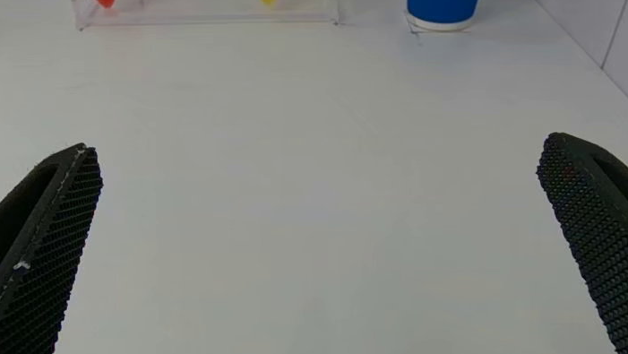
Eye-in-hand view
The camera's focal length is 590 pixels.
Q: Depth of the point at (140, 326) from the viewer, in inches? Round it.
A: I'd estimate 10 inches.
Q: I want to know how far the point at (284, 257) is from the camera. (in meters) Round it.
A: Around 0.29 meters.
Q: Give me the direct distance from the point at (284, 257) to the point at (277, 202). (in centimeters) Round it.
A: About 4 centimeters, straight-line.
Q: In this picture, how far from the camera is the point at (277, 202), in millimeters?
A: About 327 millimeters from the camera.
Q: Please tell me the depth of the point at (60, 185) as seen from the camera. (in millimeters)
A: That's 103 millimeters.
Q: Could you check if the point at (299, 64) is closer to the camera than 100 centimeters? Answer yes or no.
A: yes
